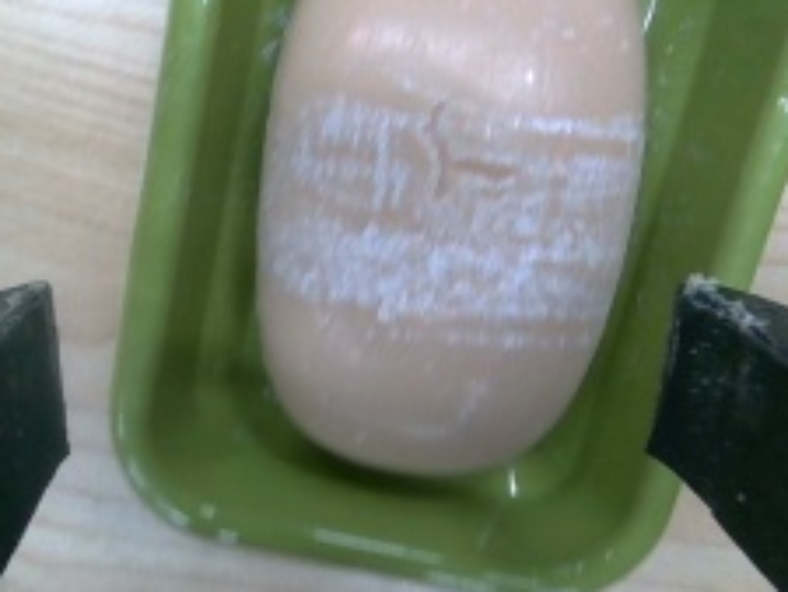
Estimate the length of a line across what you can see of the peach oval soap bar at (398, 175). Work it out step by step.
Real size ≈ 5.5 cm
Endpoints: (263, 159), (631, 205)
Size in pixels = √((631 − 263)² + (205 − 159)²) = 371 px
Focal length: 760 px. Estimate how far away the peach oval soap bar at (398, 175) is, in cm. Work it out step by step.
Depth = focal length × real size ÷ size in pixels = 760 × 5.5 ÷ 371 = 11.3 cm
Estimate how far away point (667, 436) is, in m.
0.10
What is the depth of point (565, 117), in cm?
10.7
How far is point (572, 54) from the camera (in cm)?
10.8
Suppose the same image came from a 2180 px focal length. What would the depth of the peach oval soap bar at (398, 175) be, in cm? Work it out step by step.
Depth = focal length × real size ÷ size in pixels = 2180 × 5.5 ÷ 371 = 32.3 cm
